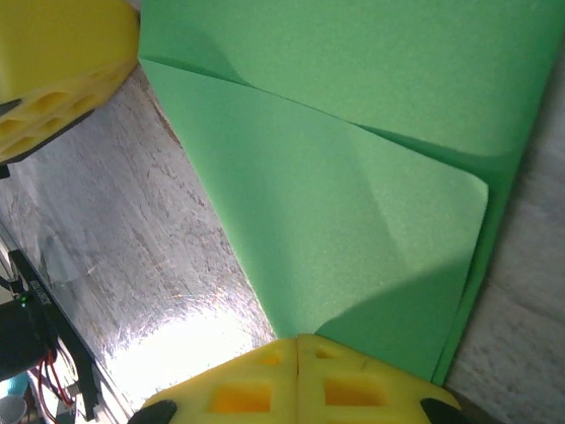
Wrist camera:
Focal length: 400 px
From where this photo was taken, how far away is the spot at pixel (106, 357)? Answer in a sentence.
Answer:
The spot at pixel (106, 357) sits about 25.3 centimeters away.
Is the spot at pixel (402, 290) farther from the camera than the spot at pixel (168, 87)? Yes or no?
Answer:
No.
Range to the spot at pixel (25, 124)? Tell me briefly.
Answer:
Roughly 10.9 centimeters.
